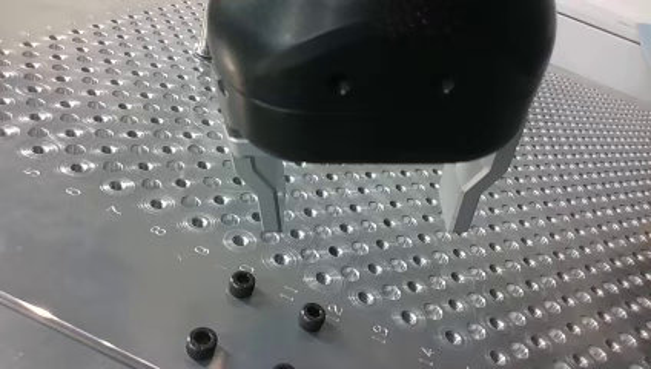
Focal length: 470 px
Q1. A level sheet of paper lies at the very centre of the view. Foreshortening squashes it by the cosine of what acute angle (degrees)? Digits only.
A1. 58

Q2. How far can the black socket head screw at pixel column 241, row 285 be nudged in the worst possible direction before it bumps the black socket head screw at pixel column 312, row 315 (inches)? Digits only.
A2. 0.8

